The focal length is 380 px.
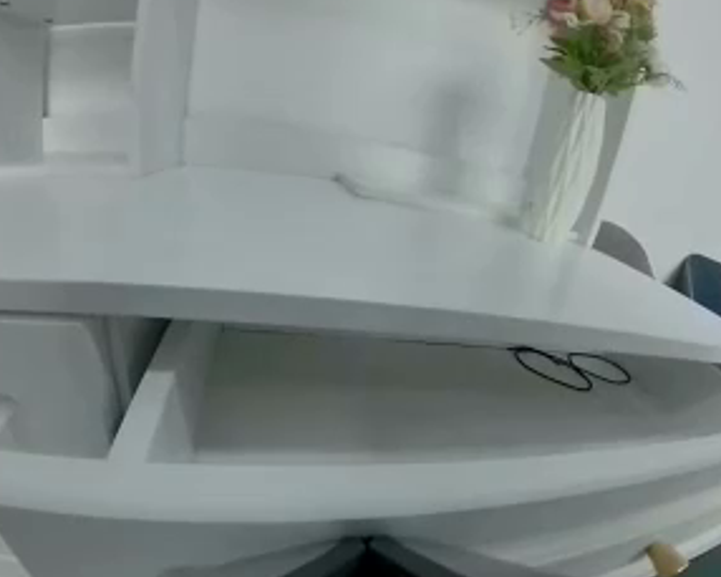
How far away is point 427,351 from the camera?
39.8 cm

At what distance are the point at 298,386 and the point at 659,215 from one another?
1111 millimetres

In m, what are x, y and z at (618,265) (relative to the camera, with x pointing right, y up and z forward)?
(0.374, 0.045, 0.500)

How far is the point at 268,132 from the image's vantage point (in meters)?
0.669

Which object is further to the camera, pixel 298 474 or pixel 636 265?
pixel 636 265

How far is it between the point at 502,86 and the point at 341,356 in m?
0.678

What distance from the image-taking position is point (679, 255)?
0.986 metres

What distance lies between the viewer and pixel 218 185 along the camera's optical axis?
442mm

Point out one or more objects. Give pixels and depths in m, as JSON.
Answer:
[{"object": "small knob", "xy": [664, 560], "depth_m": 0.133}]

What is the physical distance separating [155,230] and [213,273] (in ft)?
0.291

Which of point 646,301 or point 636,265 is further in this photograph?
point 636,265

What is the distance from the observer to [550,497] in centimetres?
10.6

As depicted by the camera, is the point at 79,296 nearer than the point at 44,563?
No

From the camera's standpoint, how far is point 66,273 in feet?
0.486

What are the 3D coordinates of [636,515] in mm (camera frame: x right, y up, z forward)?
(118, -91, 121)

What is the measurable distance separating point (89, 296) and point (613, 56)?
0.563 metres

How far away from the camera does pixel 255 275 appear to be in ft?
0.588

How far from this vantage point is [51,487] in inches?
3.41
